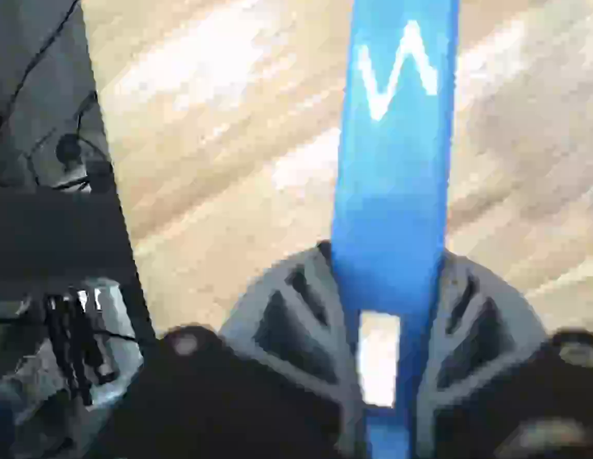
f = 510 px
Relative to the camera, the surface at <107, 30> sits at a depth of 27 cm.
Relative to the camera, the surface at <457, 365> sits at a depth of 9 cm.
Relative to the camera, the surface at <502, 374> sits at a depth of 8 cm.
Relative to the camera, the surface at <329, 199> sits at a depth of 22 cm.
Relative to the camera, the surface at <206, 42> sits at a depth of 24 cm.
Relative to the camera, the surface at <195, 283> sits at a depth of 25 cm.
